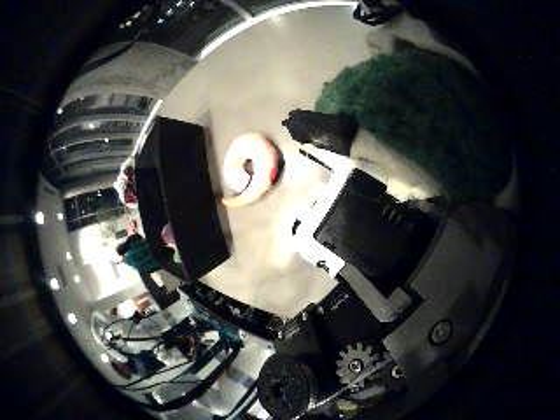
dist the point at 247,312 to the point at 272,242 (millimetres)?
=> 384 mm.
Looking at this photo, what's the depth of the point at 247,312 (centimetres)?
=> 42.8 cm.
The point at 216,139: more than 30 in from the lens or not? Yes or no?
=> No.
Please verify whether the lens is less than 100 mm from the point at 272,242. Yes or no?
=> No.
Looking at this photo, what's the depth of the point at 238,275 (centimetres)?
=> 35.8 cm.
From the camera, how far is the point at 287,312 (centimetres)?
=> 30.6 cm.
